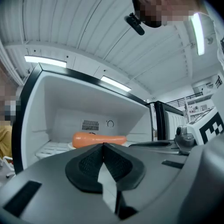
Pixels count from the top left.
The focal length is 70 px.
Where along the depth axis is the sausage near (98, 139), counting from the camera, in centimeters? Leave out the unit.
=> 16.4
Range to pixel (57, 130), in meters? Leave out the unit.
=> 0.217
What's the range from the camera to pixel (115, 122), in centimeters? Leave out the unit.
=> 41.2
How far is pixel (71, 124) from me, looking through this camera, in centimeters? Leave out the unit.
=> 26.2
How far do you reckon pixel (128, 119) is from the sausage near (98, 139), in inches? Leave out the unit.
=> 9.1
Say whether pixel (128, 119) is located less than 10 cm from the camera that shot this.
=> Nope
